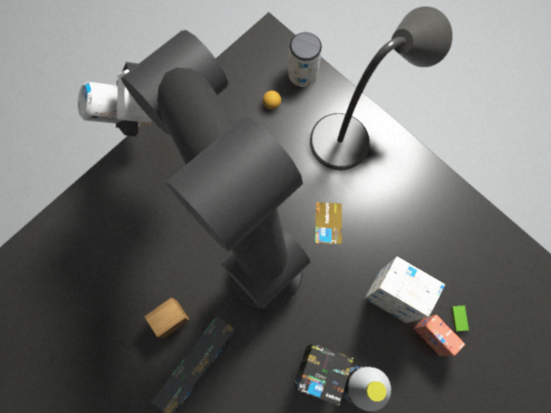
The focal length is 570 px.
> If I'm looking through this camera, how far away is the surface at (362, 147)? Roughly is fine. Tell me briefly.
That's 119 cm.
> What distance separates the block at (166, 318) from the camera? Roughly is fine. Tell me briefly.
I'd say 106 cm.
> Could you figure out which of the surface at (297, 175) and the box at (439, 336) is farther away? Tell me briefly.
My answer is the box at (439, 336).
> Who is nearer to the camera, the surface at (130, 49) or the surface at (93, 262)? Tell me briefly.
The surface at (93, 262), it seems.
> If you stretched a string from the surface at (297, 175) straight to the block at (166, 318), how long would it be? Roughly is fine. Tell me briefly.
Roughly 52 cm.
> Guess how far the surface at (331, 166) is from the lens. Roughly is fine. Tell me briefly.
119 cm or so.
> Based on this photo, what's the distance between the box at (439, 336) and the surface at (362, 147)? Roughly is fine. Tell me briefly.
I'd say 41 cm.
